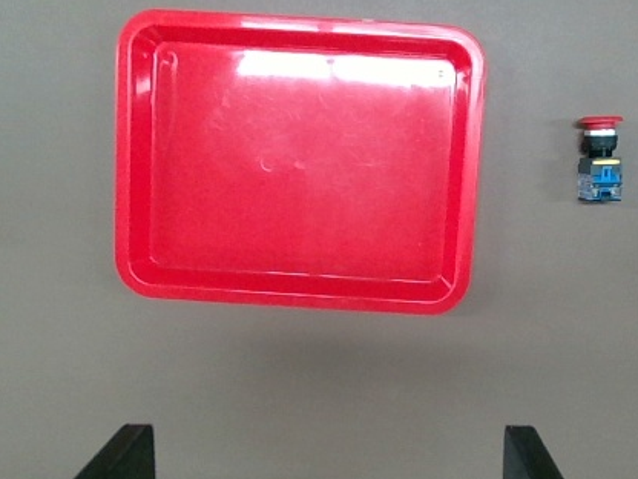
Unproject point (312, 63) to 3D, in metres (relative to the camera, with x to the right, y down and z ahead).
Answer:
(-0.006, -0.165, 0.554)

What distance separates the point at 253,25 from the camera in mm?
529

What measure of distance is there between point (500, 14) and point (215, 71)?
0.893 feet

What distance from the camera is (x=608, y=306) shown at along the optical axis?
1.860 ft

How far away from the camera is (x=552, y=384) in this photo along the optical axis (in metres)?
0.58

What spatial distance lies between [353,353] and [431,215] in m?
0.16

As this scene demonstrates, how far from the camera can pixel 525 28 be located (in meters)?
0.53

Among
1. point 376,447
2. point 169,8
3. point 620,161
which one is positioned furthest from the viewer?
point 376,447

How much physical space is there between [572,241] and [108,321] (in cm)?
46.7

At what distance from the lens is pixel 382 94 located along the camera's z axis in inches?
21.75

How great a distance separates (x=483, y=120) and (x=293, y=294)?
242 mm

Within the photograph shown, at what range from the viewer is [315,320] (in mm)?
597

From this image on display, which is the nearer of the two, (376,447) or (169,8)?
(169,8)

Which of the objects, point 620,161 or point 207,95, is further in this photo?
point 207,95

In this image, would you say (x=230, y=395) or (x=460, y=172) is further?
(x=230, y=395)

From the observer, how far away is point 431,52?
538 millimetres

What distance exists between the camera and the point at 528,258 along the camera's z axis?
1.859ft

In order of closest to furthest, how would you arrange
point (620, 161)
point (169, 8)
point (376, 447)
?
point (620, 161) < point (169, 8) < point (376, 447)

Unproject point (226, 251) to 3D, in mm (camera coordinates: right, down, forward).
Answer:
(-89, 11, 592)

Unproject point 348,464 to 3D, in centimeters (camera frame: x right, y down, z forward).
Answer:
(3.2, 23.1, 62.0)

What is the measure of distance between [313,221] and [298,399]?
0.18m

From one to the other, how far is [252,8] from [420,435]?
0.45 m

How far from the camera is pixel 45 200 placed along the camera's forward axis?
60.2cm
